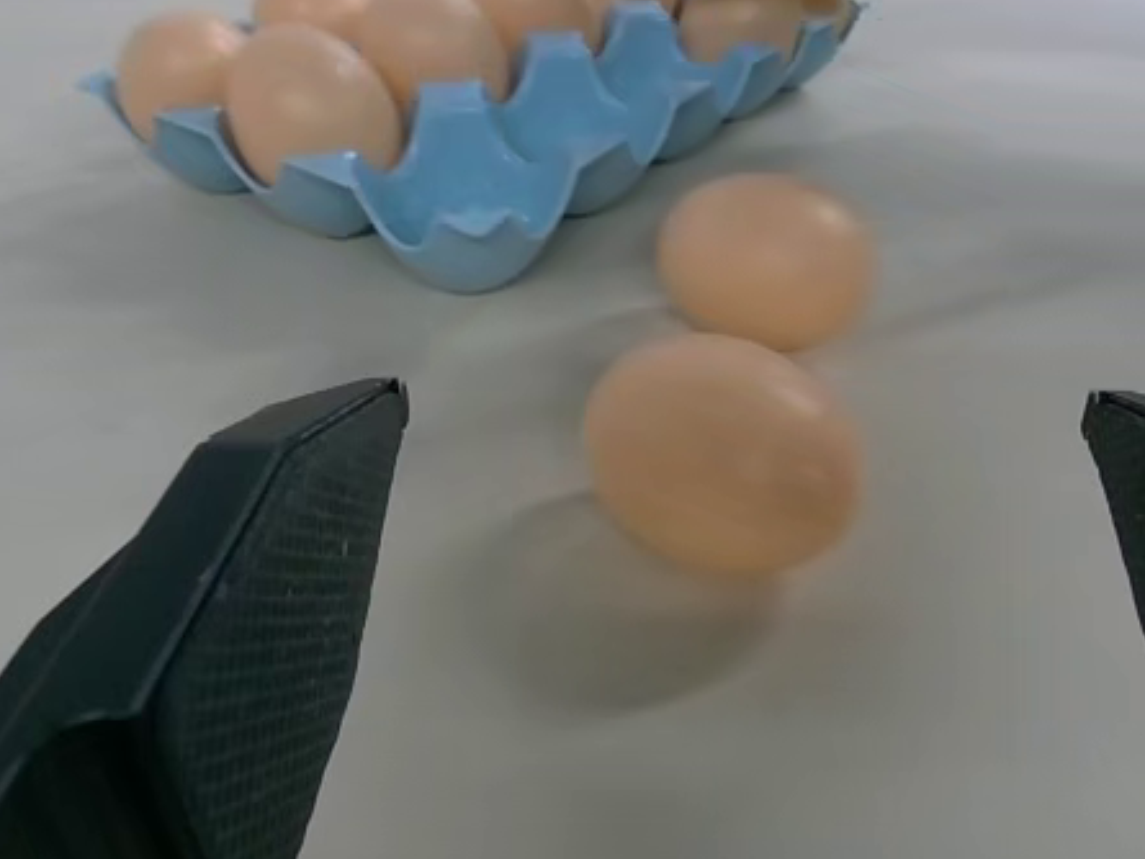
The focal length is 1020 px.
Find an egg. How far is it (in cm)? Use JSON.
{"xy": [176, 55], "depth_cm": 25.6}
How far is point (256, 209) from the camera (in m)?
0.281
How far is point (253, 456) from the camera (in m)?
0.075
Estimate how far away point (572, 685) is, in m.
0.157
